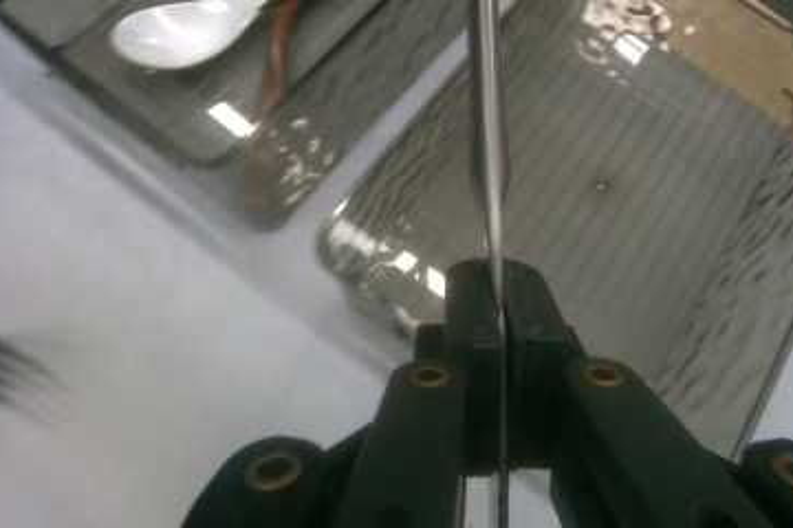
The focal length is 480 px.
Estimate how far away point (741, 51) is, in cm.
28.4
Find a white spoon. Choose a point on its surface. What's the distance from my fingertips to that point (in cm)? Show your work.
Where the fingertips would meet: at (484, 292), depth ≈ 11.2 cm
White spoon: at (172, 36), depth ≈ 23.0 cm
Ahead = object depth - fingertip depth = 23.0 - 11.2 = 11.8 cm
Right of the fingertips ≈ -14.1 cm
Down from the fingertips ≈ -11.7 cm
Total distance = √(ahead² + right² + down²) = √(11.8² + (-14.1)² + (-11.7)²) = 21.8 cm
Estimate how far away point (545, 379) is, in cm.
7.7
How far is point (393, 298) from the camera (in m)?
0.229
